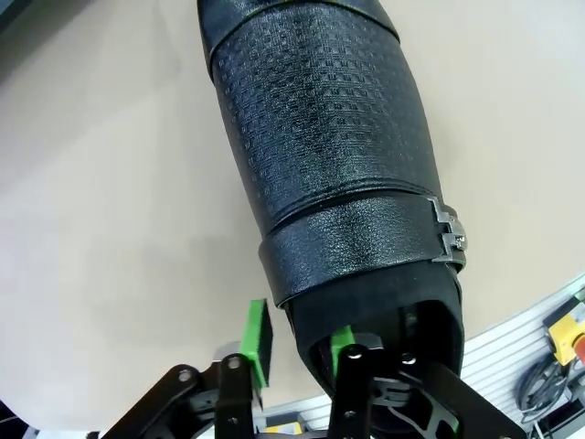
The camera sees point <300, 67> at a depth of 105 mm.
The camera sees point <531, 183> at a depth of 177 mm.
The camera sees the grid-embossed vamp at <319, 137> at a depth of 104 mm.
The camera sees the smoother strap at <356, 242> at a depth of 98 mm.
